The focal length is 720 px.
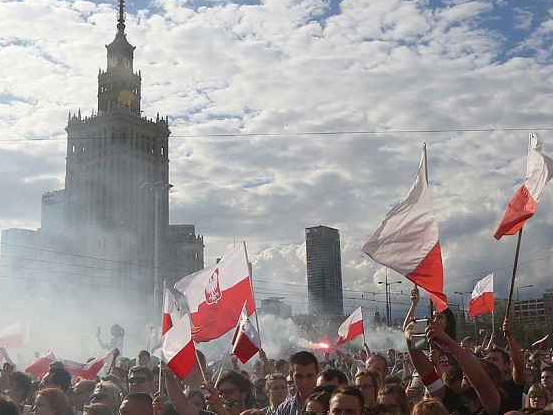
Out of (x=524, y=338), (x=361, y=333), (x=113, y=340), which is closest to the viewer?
(x=361, y=333)

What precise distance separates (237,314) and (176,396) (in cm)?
335

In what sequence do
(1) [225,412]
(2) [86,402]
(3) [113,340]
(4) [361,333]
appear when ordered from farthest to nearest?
(3) [113,340] → (4) [361,333] → (2) [86,402] → (1) [225,412]

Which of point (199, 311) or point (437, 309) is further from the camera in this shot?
point (199, 311)

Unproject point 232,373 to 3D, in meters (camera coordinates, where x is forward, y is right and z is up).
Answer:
(7.61, -0.47, -1.76)

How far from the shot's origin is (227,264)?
10383 millimetres

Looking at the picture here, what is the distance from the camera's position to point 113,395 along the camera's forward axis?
7464 millimetres

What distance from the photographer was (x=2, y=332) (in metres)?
19.9

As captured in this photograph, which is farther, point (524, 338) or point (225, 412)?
point (524, 338)

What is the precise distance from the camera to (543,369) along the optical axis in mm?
8882

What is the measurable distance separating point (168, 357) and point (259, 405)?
414 centimetres

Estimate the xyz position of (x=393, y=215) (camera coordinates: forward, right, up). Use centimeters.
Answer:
(757, 124, -9)

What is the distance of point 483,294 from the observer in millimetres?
17584

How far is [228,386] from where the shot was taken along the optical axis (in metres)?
7.47

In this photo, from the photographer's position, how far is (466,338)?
12822 mm

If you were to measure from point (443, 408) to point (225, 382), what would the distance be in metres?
2.99

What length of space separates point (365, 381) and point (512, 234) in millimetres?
2313

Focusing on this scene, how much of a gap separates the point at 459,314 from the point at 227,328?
70420mm

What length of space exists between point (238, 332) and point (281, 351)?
4539cm

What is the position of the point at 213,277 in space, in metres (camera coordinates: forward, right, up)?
(10.23, -0.90, -1.00)

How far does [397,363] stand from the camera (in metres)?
17.3

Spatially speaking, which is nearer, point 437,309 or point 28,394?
point 437,309

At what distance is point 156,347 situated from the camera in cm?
762
